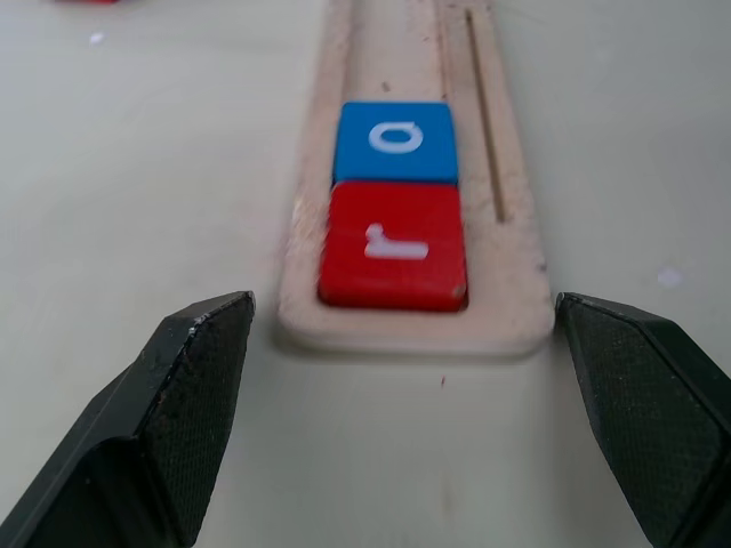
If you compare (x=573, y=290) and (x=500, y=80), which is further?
(x=500, y=80)

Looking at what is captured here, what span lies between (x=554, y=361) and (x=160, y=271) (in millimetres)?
96

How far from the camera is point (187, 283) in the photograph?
4.33 inches

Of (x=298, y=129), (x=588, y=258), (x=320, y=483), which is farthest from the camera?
(x=298, y=129)

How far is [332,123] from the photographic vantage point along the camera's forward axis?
13.3 centimetres

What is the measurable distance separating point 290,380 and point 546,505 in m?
0.055

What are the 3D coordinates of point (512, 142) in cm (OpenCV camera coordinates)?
(4.1, -3.8, 12.6)

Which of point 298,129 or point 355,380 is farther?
point 298,129

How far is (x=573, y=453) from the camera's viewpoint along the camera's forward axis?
0.088m

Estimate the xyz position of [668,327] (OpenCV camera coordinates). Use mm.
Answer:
(50, 8, 73)

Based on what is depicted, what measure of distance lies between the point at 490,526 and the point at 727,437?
1.65 inches

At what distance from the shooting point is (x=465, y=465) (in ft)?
0.285

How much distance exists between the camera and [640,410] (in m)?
0.073

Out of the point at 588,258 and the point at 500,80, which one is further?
the point at 500,80

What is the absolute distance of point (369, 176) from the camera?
0.379 feet

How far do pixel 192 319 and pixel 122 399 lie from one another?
1.8 centimetres

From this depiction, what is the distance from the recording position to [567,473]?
8.6 cm

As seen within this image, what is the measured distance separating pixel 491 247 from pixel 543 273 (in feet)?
0.043

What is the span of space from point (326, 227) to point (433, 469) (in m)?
0.060

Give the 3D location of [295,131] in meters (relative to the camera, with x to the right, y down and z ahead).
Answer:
(-0.022, -0.045, 0.139)

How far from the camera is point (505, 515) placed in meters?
0.082

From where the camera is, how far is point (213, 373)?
78 millimetres

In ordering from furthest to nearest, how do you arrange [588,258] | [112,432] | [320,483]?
1. [588,258]
2. [320,483]
3. [112,432]
